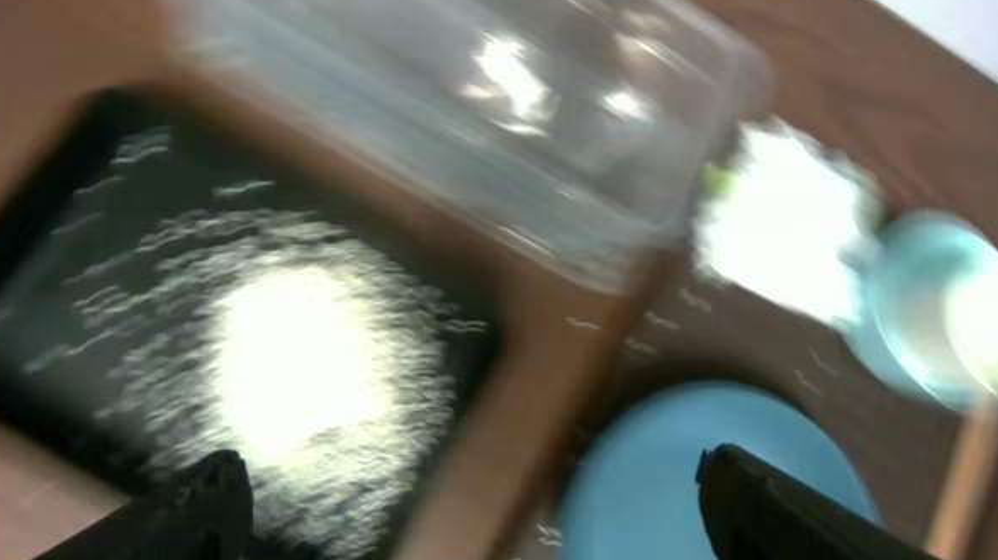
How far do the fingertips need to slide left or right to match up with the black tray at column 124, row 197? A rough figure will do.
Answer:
0.20 meters to the left
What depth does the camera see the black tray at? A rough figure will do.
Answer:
around 0.32 meters
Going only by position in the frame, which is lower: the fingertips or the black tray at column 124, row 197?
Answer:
the fingertips
